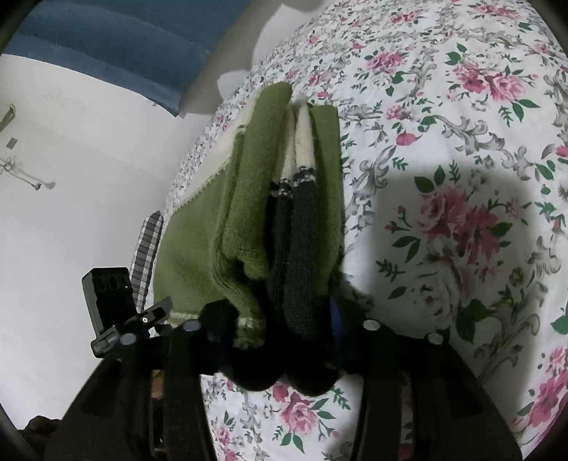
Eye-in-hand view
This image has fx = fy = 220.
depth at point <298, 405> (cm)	10
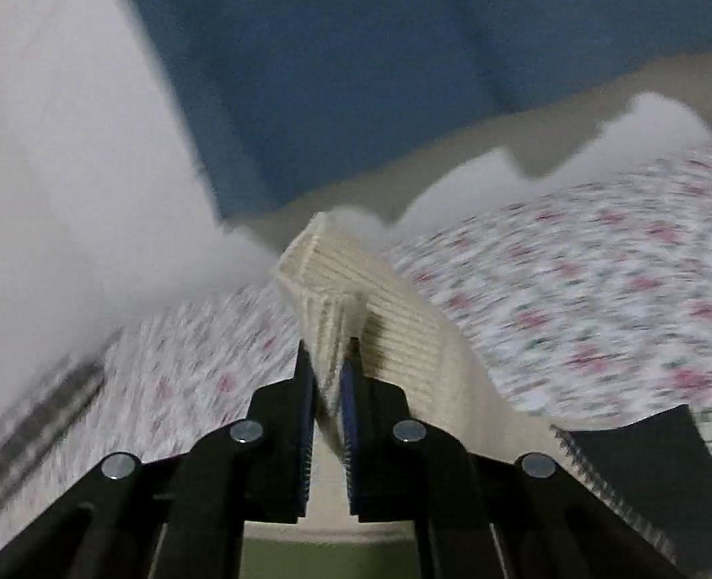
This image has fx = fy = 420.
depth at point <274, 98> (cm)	62
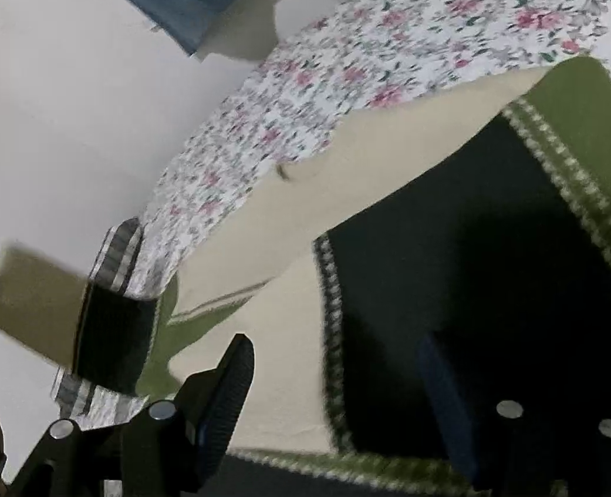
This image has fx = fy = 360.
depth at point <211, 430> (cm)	8
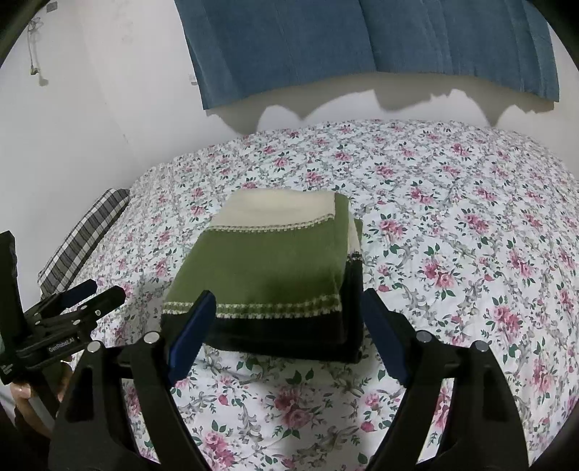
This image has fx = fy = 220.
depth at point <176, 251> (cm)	39
